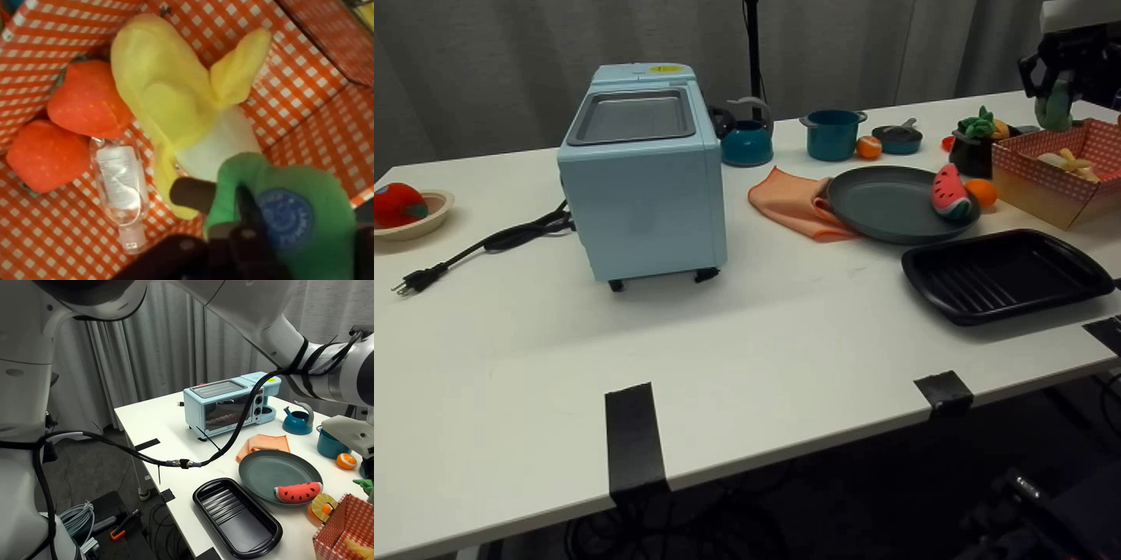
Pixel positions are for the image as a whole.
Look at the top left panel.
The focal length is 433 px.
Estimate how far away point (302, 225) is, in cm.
13.9
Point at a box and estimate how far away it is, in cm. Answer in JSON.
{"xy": [316, 132], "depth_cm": 27.4}
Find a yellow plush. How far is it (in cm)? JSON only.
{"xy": [163, 84], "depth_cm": 23.1}
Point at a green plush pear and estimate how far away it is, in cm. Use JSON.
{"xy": [328, 214], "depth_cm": 14.2}
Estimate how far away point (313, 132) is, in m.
0.28
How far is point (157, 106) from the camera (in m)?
0.23
